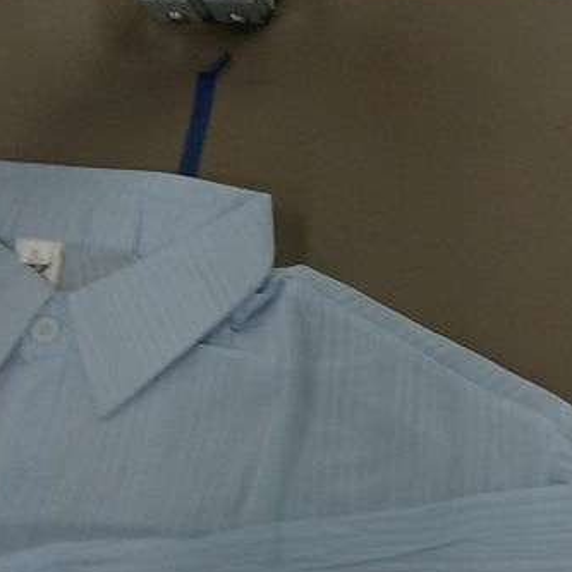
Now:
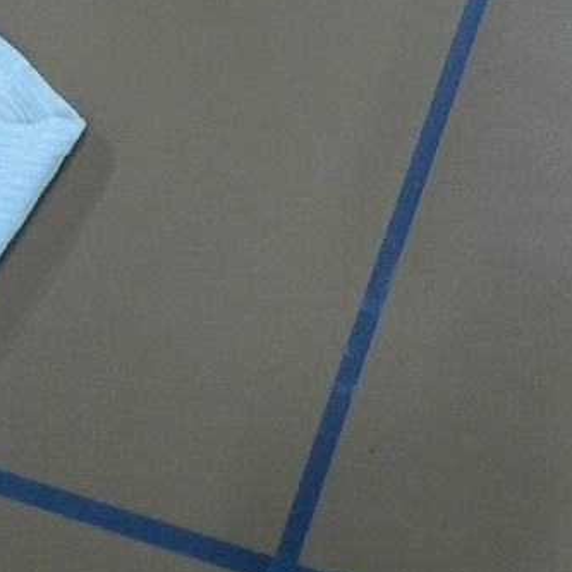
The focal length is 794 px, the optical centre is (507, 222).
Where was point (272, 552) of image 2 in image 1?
out of view
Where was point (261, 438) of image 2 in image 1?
out of view
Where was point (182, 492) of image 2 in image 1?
out of view
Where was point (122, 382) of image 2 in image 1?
out of view
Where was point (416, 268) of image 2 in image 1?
out of view
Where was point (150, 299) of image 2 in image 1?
out of view
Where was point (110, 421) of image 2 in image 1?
out of view
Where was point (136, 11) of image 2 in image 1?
out of view
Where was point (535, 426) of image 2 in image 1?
out of view
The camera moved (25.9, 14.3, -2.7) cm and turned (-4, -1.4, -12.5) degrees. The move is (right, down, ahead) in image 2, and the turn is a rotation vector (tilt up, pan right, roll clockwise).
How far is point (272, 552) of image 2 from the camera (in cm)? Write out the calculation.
In image 1: out of view, so can't triangulate
Estimated depth ~ 33.3 cm
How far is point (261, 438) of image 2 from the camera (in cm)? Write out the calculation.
In image 1: out of view, so can't triangulate
Estimated depth ~ 34.5 cm
